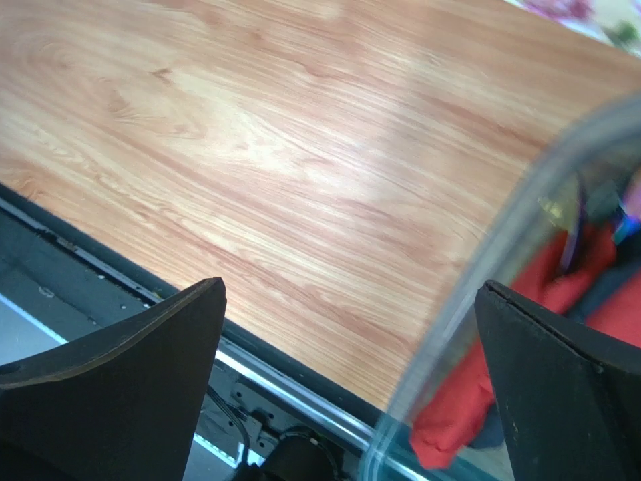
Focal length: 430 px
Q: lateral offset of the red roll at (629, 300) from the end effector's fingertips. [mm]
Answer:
170 mm to the right
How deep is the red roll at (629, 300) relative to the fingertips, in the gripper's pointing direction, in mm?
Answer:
54 mm
